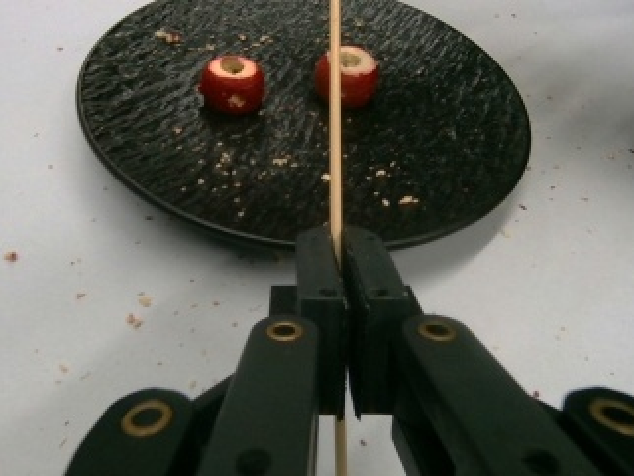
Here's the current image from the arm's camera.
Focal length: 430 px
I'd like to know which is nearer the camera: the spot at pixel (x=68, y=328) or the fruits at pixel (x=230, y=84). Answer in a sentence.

The spot at pixel (x=68, y=328) is closer to the camera.

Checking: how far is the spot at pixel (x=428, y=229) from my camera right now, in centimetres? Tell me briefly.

15.7 cm or so.

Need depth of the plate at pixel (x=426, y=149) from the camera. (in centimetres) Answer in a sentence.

The plate at pixel (x=426, y=149) sits about 19.9 cm away.

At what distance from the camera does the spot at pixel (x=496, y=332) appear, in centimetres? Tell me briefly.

Around 15.9 cm.

